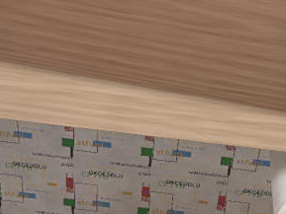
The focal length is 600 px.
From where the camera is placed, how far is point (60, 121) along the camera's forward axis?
1.682 ft

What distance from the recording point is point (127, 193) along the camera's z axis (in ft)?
5.400

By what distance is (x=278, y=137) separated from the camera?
1.610 feet

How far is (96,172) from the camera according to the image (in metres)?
1.619

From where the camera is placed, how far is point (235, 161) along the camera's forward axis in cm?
153.7

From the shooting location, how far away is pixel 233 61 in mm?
455

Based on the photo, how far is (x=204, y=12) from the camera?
437mm

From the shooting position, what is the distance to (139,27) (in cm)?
45.1
